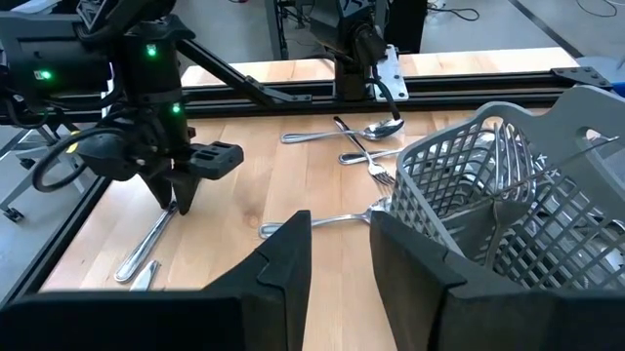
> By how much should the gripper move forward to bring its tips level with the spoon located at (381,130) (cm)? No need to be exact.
approximately 36 centimetres
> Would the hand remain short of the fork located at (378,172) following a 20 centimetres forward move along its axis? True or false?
true
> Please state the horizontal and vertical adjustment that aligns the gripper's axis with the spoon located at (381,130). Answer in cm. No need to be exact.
right 9 centimetres, down 5 centimetres
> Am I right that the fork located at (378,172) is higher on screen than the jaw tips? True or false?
true
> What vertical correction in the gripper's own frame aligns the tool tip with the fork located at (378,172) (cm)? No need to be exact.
down 9 centimetres
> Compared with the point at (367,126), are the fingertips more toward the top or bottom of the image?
bottom
